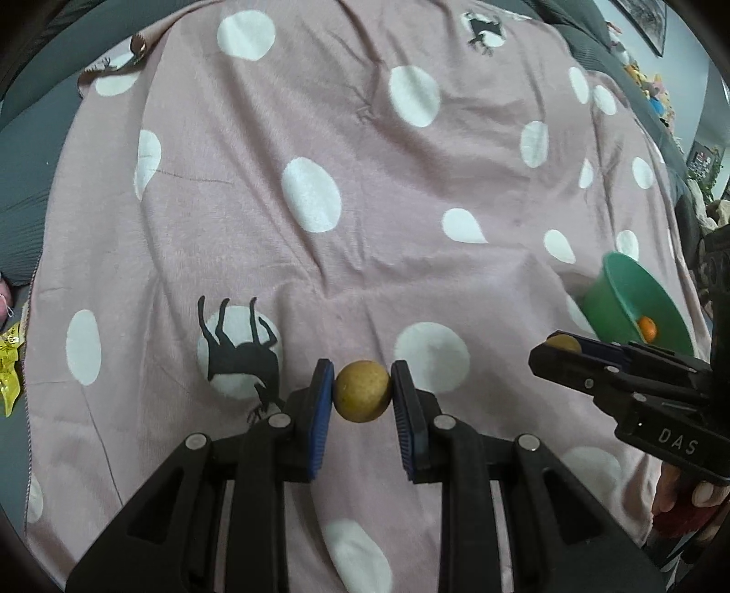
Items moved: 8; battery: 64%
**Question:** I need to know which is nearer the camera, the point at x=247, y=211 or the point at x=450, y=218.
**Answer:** point at x=247, y=211

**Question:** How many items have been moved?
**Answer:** 8 items have been moved.

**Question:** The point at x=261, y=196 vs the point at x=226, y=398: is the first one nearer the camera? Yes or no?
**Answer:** No

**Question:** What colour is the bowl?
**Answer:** Green

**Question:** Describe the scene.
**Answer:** A black gripper holds a small round yellow-brown object above a pinkish cloth with white spots and dark deer shapes. On the right, a second gripper is in view near a green bowl with a small orange item inside. A shiny yellow packet lies at the left edge.

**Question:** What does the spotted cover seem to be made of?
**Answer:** It seems to be made of soft fabric.

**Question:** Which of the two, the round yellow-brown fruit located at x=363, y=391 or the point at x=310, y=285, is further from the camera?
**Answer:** point at x=310, y=285

